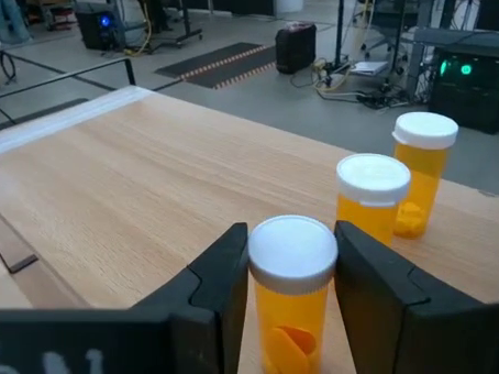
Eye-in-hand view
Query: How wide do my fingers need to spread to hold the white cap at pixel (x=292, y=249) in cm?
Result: Approximately 2 centimetres.
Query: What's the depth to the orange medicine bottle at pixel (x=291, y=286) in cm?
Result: 9 centimetres.
